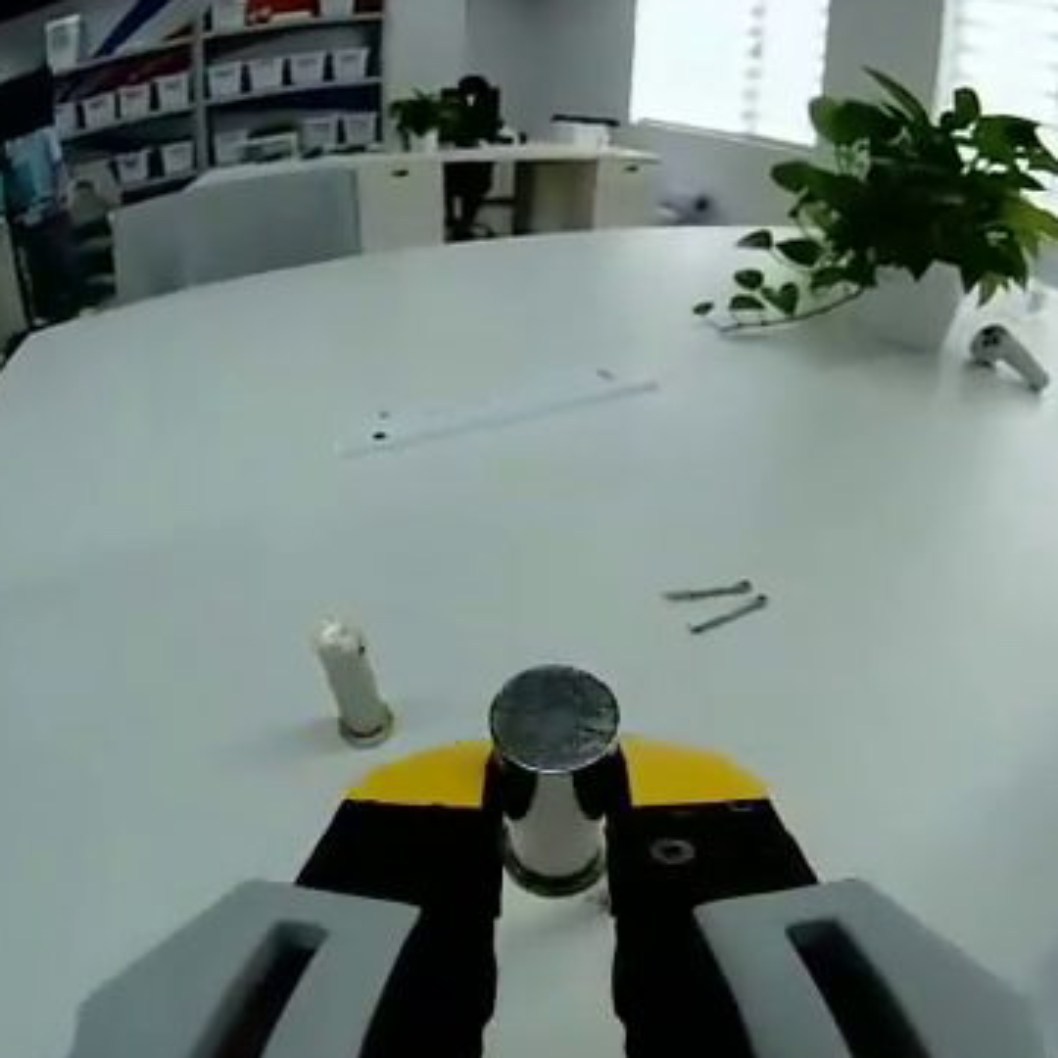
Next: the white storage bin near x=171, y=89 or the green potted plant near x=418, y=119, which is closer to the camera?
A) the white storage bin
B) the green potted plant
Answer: B)
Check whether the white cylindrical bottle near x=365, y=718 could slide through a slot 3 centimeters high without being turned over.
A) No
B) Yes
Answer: A)
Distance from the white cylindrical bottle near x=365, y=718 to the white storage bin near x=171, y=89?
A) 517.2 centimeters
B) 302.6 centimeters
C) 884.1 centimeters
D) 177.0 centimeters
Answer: A)
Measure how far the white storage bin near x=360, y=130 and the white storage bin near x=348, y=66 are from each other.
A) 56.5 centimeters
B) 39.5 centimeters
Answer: A)
